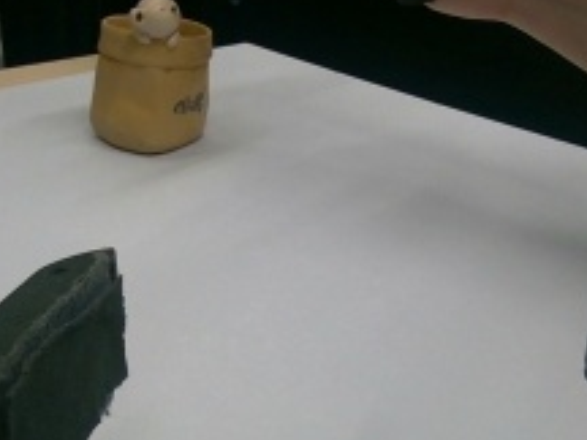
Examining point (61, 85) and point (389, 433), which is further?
point (61, 85)

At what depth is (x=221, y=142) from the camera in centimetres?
44.5

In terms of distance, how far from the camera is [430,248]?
0.356 m

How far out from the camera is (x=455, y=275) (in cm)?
33.4

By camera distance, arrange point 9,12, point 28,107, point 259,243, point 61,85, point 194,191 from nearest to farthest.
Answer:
point 259,243 → point 194,191 → point 28,107 → point 61,85 → point 9,12

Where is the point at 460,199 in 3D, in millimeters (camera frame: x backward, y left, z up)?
(-423, -120, 14)

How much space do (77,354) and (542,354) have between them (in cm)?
25.6

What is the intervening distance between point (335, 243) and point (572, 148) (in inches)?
13.38

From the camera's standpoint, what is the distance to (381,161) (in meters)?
0.463

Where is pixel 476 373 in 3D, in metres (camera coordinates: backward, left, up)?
(-0.263, -0.083, -0.070)

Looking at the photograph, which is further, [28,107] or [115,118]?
[28,107]

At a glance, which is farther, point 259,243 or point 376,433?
point 259,243

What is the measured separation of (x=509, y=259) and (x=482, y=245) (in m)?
0.019

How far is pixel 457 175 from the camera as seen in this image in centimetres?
46.2

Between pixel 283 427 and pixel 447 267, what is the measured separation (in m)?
0.159

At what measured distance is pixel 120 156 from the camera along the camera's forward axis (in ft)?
1.306

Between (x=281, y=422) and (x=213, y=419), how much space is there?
0.026 metres

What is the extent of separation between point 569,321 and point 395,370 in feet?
0.383

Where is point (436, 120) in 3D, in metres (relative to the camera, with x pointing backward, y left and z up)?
(-0.569, -0.138, 0.095)

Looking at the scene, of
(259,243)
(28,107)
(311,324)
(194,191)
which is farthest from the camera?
(28,107)

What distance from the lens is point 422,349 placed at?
10.72 inches

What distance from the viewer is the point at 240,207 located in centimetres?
36.2

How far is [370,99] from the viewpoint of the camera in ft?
1.969
